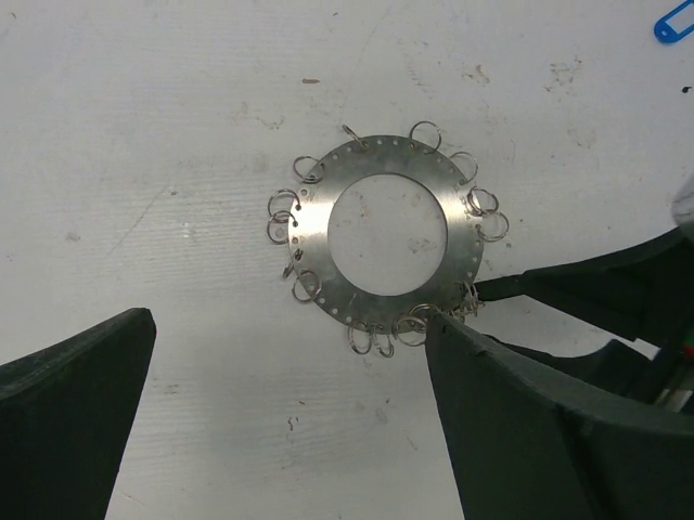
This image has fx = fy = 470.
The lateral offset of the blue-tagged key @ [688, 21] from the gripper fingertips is 30.1 centimeters to the right.
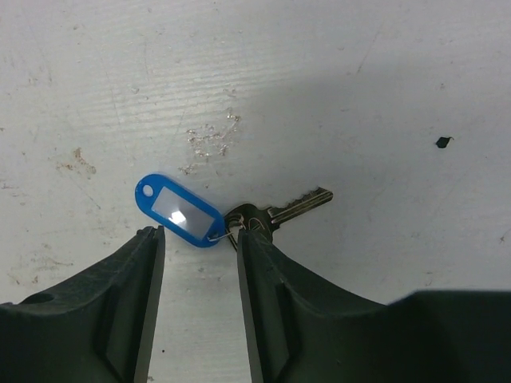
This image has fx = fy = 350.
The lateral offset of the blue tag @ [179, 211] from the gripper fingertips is 1.1 centimeters to the left.
